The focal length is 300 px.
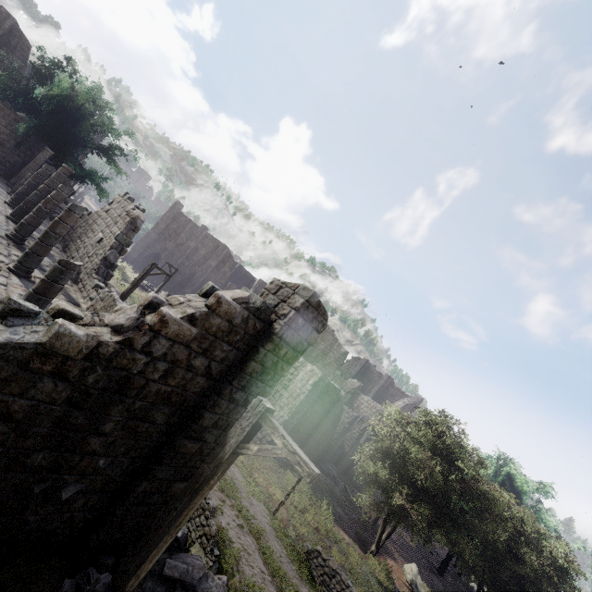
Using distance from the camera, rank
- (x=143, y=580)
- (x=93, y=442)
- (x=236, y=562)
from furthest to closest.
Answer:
(x=236, y=562)
(x=143, y=580)
(x=93, y=442)

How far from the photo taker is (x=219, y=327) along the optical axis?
5.89 metres

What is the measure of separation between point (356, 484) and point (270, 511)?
24.0 meters

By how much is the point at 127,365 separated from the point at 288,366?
3652mm

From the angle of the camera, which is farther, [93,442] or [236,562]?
[236,562]

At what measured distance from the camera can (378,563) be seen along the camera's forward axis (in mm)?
16234

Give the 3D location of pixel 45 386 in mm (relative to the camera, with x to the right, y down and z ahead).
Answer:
(-3622, 1306, 4285)

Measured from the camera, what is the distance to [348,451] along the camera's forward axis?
97.8 feet

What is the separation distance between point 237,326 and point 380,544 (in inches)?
692

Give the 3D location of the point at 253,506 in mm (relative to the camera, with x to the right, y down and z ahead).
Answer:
(-1680, 8398, 11812)

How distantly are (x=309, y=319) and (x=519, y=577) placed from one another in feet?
67.2

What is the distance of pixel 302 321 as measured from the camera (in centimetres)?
700

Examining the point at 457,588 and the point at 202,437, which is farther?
the point at 457,588

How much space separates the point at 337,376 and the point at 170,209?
34669mm

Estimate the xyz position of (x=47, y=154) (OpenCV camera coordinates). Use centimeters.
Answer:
(-1896, -1084, 2259)

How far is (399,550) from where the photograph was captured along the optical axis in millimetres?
23359

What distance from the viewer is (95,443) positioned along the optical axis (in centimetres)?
525

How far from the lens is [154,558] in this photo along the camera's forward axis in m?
4.66

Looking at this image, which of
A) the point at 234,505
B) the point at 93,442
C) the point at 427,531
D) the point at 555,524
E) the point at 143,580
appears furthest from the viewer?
the point at 555,524

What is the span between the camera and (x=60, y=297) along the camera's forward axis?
11.7 m

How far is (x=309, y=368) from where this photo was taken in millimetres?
19484

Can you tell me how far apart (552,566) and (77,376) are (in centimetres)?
2650

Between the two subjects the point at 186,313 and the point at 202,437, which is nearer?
the point at 186,313
